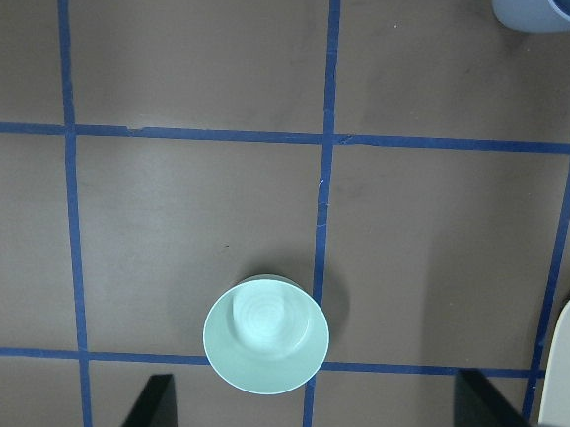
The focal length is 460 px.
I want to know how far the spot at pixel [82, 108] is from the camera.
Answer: 427 mm
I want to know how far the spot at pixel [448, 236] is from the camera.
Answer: 454 mm
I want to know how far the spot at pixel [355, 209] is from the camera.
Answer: 448 mm
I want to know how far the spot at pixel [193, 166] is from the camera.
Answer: 439 mm
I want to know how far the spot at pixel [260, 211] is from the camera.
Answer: 449 mm
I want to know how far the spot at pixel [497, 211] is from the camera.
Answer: 448 mm
